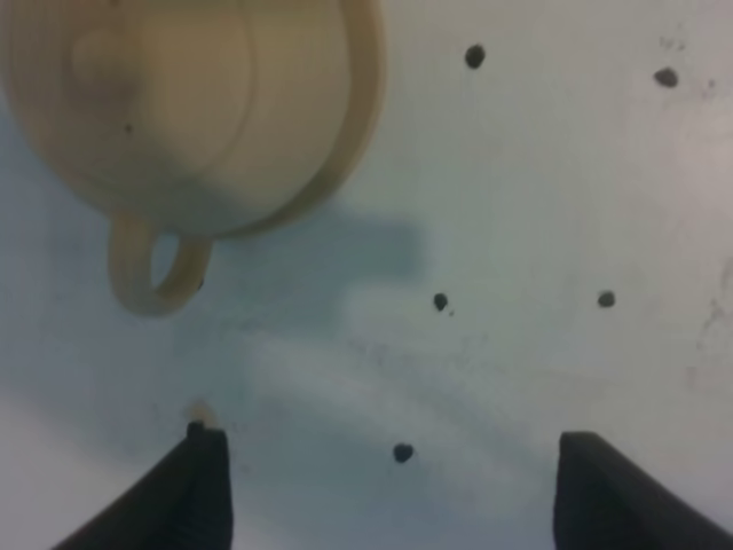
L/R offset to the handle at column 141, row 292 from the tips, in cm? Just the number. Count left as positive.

+8.2

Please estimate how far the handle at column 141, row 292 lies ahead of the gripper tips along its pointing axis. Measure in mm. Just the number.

118

